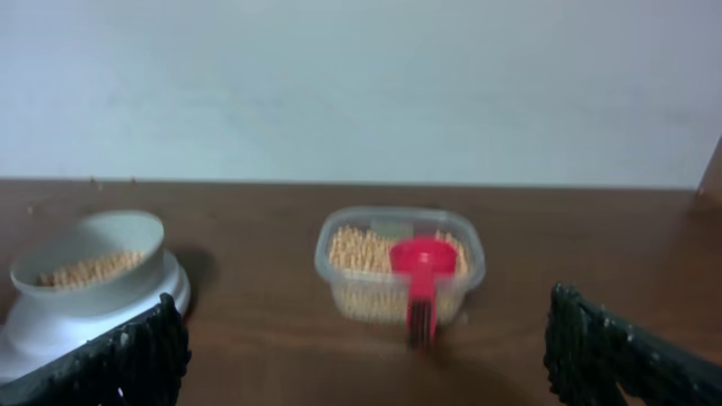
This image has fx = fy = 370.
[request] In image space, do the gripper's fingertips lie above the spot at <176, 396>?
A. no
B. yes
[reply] B
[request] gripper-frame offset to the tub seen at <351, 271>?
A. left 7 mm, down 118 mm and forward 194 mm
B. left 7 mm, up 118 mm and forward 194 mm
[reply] A
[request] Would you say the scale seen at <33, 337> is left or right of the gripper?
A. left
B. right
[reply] A
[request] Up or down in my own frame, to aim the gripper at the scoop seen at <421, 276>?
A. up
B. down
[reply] B
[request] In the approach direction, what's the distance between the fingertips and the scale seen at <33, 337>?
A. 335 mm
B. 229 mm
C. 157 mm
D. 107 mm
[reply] C
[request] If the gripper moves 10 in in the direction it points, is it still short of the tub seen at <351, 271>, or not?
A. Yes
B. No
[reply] B
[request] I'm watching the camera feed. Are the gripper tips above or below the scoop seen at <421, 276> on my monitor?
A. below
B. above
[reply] A
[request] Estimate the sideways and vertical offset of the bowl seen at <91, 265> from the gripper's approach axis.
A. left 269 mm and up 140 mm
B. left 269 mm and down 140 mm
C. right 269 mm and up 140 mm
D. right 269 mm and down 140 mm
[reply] B
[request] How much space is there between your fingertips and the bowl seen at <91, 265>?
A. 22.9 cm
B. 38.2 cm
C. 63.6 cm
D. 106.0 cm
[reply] B
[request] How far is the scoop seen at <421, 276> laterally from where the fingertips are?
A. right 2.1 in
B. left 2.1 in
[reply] A
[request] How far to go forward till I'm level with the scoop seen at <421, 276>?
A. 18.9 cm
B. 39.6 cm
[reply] A
